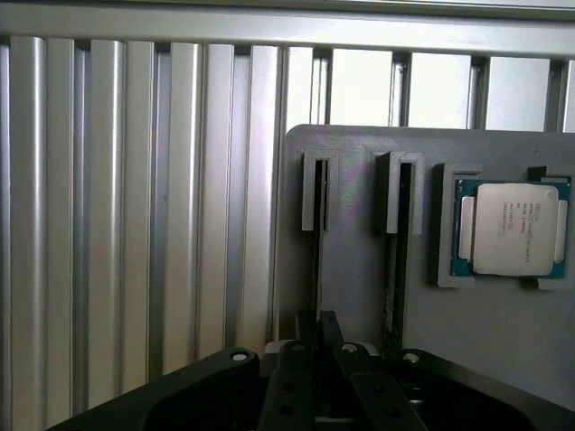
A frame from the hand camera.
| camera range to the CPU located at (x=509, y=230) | 15.9 cm |
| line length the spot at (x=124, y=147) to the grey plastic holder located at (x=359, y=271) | 13.4 cm |
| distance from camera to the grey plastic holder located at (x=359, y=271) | 17.3 cm |
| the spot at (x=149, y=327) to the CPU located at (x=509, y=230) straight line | 18.1 cm |
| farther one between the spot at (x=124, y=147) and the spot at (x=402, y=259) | The spot at (x=124, y=147) |
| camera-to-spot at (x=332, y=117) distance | 17.8 cm |
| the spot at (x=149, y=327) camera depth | 18.4 cm |
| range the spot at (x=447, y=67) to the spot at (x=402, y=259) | 10.1 cm |
